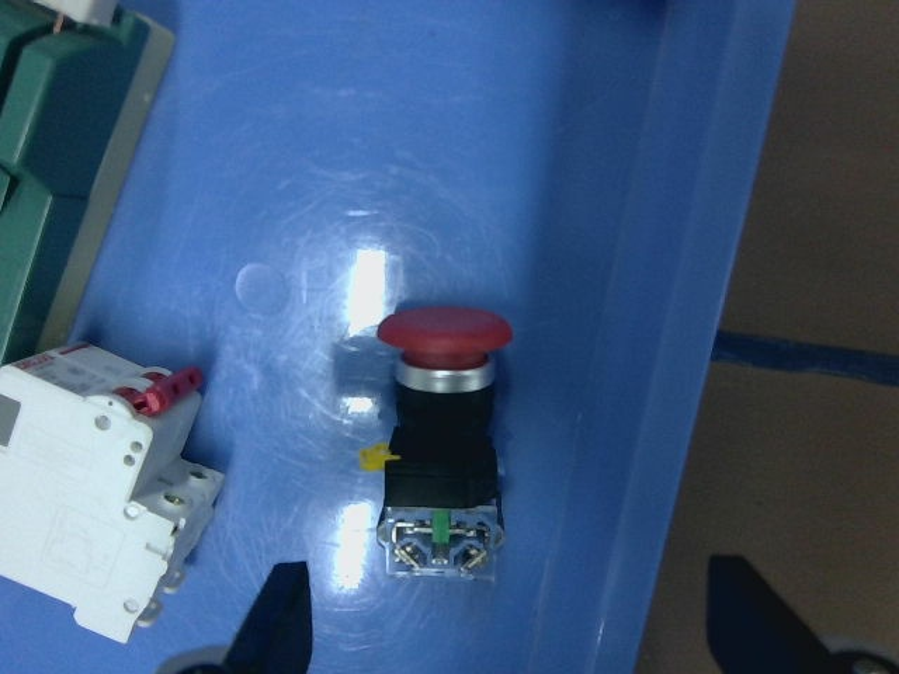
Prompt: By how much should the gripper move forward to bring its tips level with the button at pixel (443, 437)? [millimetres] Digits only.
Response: 18

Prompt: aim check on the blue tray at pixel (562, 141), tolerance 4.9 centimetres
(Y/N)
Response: N.

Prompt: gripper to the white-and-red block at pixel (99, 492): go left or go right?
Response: left

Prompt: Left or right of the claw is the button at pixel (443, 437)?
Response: left

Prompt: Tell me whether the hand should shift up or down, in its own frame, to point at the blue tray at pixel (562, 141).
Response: up

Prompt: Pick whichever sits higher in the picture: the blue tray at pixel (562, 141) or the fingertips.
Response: The blue tray at pixel (562, 141).

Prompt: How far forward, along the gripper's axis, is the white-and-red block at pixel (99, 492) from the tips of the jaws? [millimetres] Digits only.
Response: 13

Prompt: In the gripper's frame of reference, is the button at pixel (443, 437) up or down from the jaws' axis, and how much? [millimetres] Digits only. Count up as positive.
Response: 29

